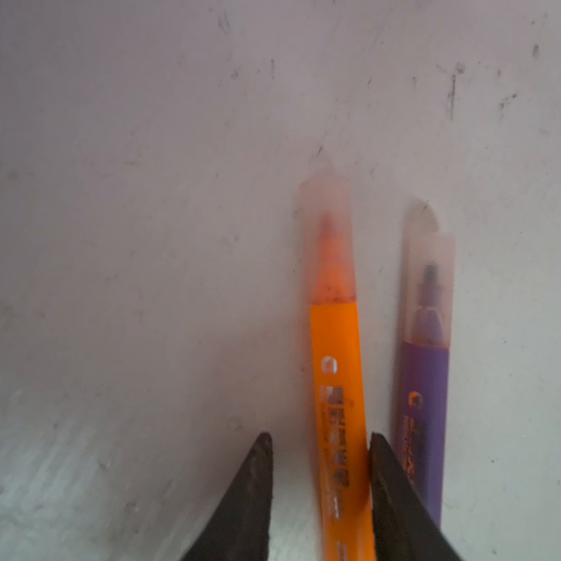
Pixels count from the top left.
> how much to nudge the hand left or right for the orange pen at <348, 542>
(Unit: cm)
0.9 cm right, more or less.
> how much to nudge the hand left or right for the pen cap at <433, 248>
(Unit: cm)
4.4 cm right, more or less.
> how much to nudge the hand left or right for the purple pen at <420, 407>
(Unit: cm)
3.5 cm right, more or less.
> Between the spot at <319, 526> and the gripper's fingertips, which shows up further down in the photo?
In the photo, the spot at <319, 526> appears further down.
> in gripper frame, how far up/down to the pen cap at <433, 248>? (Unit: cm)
Move the gripper 4.3 cm up.
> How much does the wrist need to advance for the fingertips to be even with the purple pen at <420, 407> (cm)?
Close to 1.4 cm.
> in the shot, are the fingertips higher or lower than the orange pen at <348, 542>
In the shot, the fingertips appear higher than the orange pen at <348, 542>.
